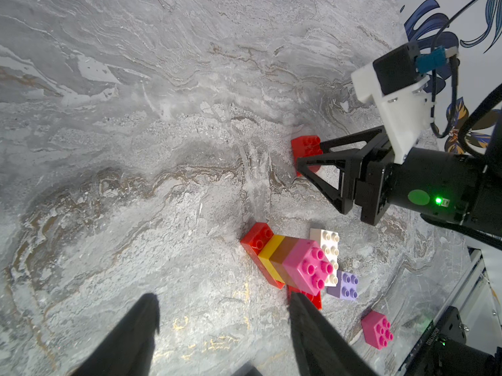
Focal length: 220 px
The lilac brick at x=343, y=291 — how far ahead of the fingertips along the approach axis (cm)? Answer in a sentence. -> Depth-wise, along the approach, the lilac brick at x=343, y=291 lies in front of the fingers by 13.2 centimetres.
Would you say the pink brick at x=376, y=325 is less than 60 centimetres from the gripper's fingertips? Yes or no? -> yes
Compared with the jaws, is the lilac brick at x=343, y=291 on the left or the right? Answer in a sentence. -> In this image, the lilac brick at x=343, y=291 sits on the gripper's right.
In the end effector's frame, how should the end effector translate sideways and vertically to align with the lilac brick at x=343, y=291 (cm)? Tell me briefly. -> It's 15.3 centimetres right and 15.9 centimetres down.
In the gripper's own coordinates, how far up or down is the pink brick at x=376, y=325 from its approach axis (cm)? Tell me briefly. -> Move the gripper 22.4 centimetres down.
